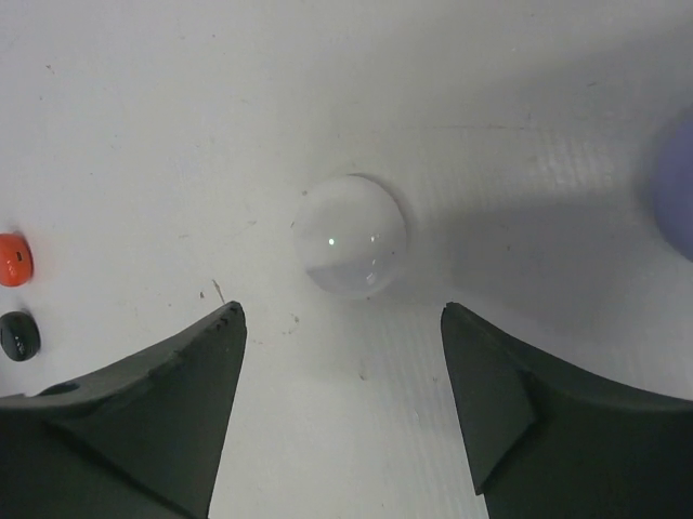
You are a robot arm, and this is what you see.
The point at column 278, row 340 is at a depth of twenty-two centimetres.
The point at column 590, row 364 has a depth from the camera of fourteen centimetres.
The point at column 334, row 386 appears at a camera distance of twenty centimetres.
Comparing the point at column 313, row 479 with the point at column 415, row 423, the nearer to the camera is the point at column 415, row 423.
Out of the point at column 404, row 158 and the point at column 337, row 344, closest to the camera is the point at column 404, row 158.
